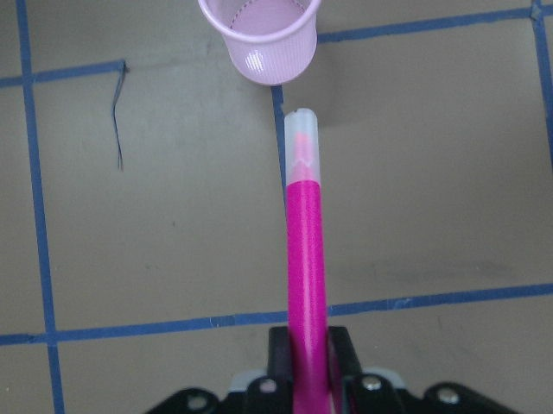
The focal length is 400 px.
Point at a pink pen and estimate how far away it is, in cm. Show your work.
Pixel: (304, 217)
Edge pixels: (289, 262), (323, 260)
Span in the image = √((323 - 289)² + (262 - 260)²) = 34 px
True span ≈ 1.4 cm
Depth = focal length × true span / span in the image = 400 × 1.4 / 34 = 16.5 cm
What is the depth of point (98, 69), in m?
0.384
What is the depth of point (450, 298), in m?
0.356
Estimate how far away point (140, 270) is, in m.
0.377
